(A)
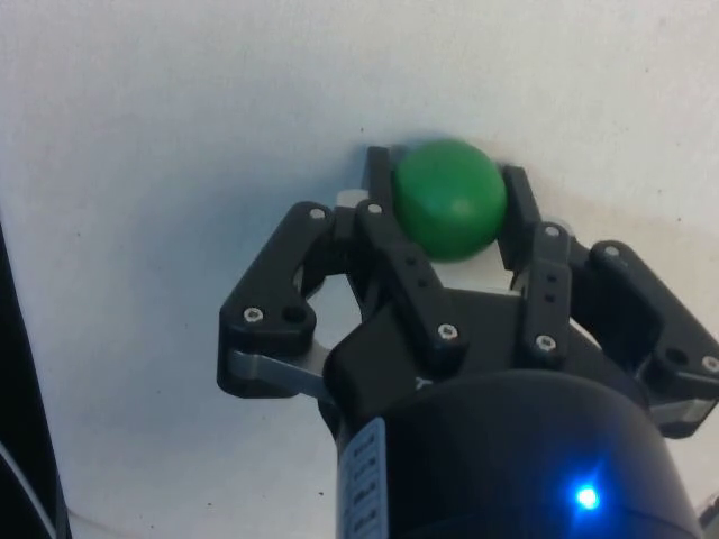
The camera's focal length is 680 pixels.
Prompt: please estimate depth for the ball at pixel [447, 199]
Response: 21.6cm

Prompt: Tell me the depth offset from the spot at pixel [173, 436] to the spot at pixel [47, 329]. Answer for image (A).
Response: -4.9cm

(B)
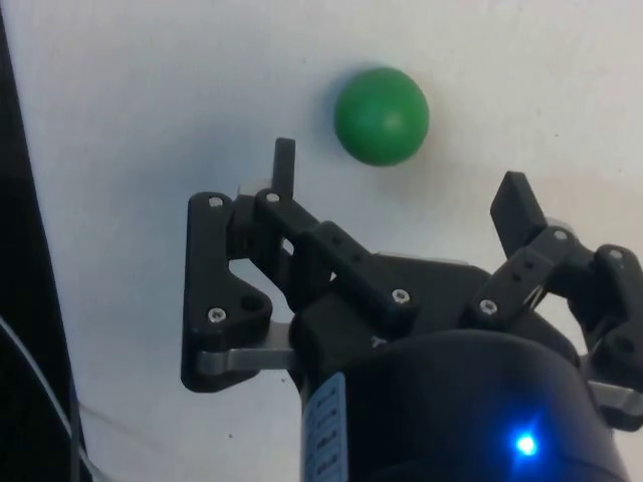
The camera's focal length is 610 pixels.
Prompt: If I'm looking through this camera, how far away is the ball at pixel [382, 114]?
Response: 26.1cm

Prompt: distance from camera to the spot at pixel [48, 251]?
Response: 37.9cm

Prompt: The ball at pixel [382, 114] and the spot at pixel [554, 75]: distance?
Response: 8.6cm

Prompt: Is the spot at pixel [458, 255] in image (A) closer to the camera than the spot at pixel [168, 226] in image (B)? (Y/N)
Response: Y

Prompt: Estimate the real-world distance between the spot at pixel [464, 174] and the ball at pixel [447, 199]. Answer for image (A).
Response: 1.0cm

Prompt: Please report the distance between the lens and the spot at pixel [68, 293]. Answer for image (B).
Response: 39.9cm

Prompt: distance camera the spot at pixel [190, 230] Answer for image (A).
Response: 28.2cm

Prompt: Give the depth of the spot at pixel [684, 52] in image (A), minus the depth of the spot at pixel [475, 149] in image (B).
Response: -8.4cm

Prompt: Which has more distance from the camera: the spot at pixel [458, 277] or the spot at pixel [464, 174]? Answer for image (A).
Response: the spot at pixel [458, 277]

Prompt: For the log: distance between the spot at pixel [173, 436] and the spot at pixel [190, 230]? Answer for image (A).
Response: 14.3cm

